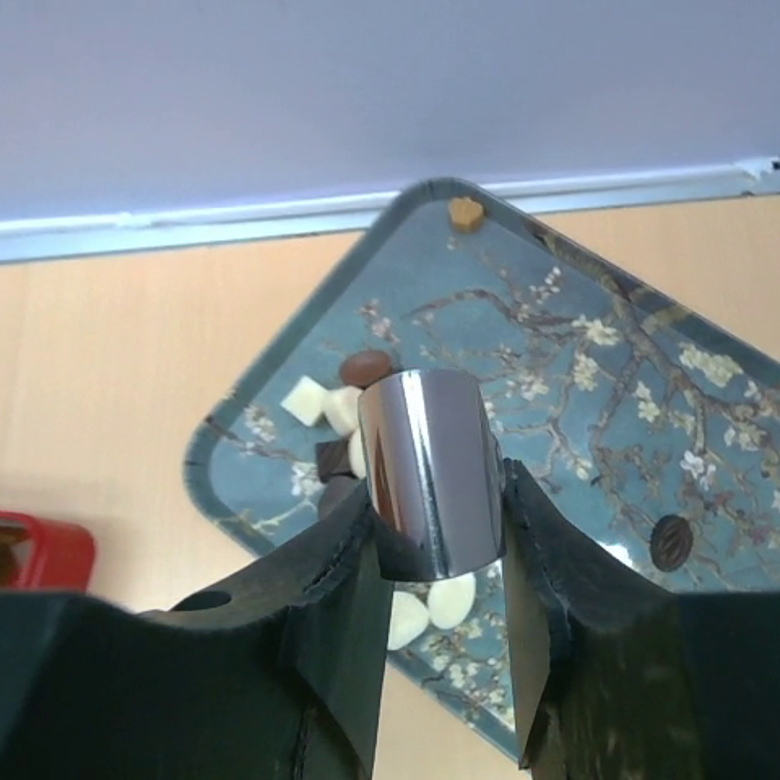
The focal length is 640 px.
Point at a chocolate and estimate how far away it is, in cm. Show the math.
Location: (673, 535)
Endpoints: (671, 515), (671, 571)
Apparent size = 571 - 515 = 56 px
Real size: about 3.4 cm
Distance = focal length * real size / apparent size = 640 * 3.4 / 56 = 38.9 cm
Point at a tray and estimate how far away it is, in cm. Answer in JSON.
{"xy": [641, 413], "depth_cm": 44.4}
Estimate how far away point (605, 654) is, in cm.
4.4
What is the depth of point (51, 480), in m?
0.444
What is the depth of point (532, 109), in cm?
45.4
